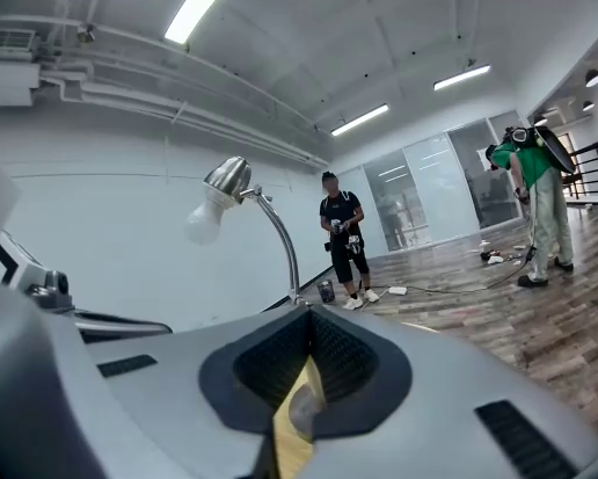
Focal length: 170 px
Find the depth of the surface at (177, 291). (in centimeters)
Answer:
185.0 cm.
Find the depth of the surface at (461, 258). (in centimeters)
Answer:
220.1 cm.
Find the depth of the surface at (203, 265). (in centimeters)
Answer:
216.7 cm.
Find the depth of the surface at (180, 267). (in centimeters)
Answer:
193.2 cm.
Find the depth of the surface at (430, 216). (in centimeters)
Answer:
346.9 cm.
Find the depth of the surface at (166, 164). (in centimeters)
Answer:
193.4 cm.
